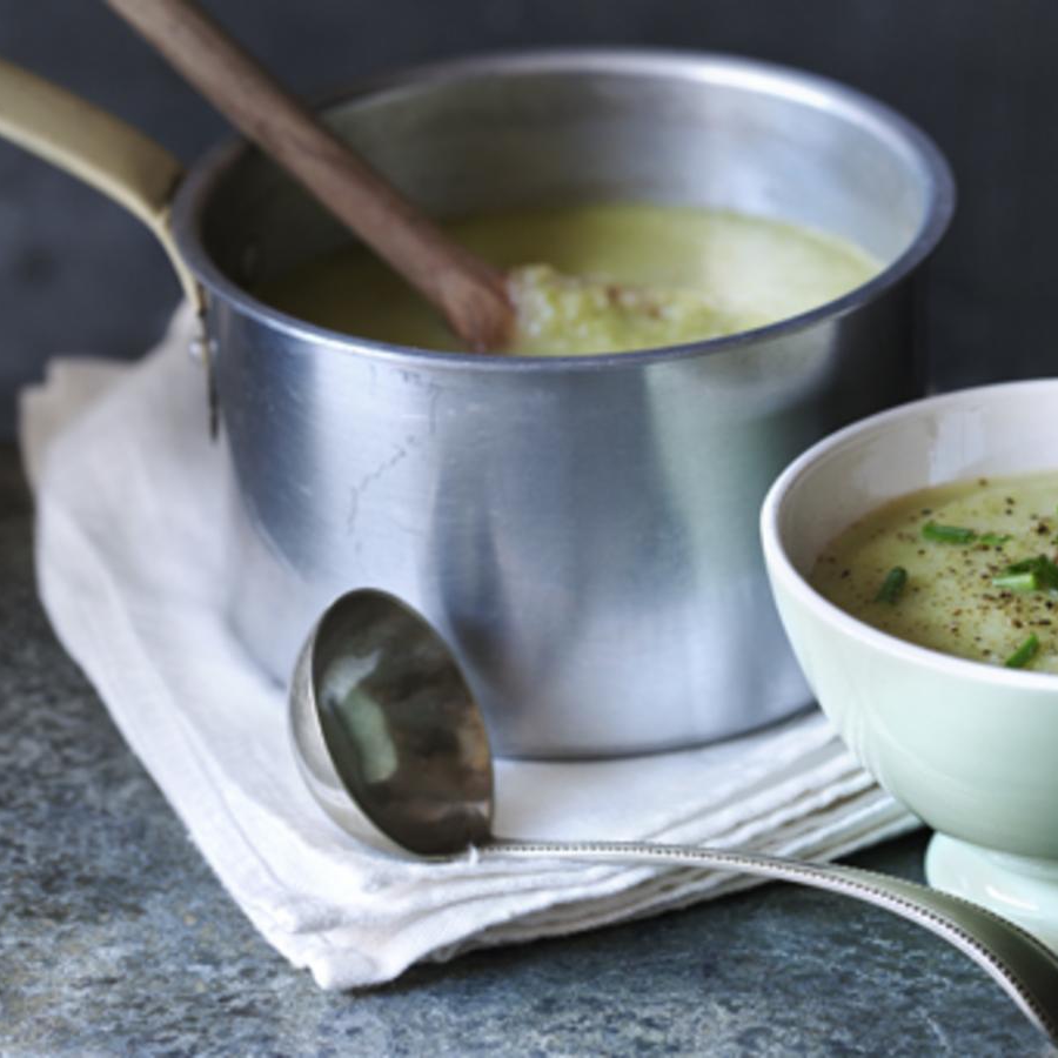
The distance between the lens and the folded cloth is 762 mm.
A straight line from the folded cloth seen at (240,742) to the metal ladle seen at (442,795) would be 60 mm long.
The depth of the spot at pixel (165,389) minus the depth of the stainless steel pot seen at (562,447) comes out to 185 mm.
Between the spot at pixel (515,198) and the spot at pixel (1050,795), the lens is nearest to the spot at pixel (1050,795).
